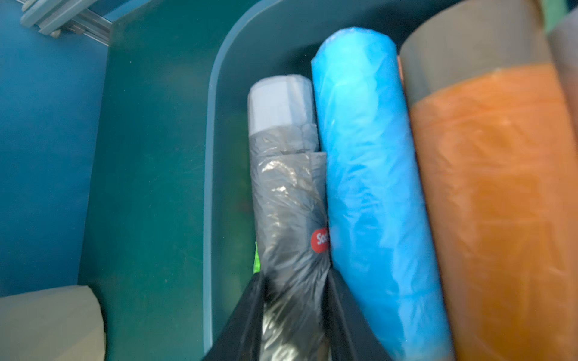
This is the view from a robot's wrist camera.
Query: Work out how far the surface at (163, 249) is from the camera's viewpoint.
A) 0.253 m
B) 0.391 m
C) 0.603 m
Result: A
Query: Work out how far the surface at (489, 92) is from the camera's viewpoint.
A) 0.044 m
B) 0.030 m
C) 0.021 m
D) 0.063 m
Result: D
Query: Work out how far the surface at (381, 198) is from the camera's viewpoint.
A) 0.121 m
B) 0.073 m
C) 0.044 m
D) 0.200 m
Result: B
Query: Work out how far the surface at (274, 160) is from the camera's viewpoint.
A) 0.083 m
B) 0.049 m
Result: A
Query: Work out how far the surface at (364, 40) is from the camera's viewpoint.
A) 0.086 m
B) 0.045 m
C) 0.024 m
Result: A
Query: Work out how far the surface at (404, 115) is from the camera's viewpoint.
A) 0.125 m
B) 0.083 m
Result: B
